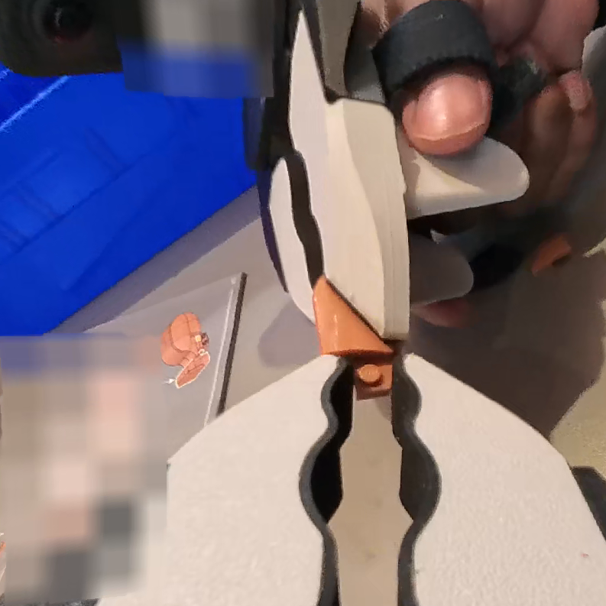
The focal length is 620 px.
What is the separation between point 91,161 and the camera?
13.92 inches

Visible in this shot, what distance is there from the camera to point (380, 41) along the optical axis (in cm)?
17.8

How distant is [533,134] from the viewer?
208 millimetres

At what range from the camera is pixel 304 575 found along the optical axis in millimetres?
71

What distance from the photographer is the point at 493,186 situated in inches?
6.47

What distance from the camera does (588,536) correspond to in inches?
2.88

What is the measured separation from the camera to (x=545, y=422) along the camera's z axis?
193mm

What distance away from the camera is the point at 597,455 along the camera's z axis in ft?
0.579
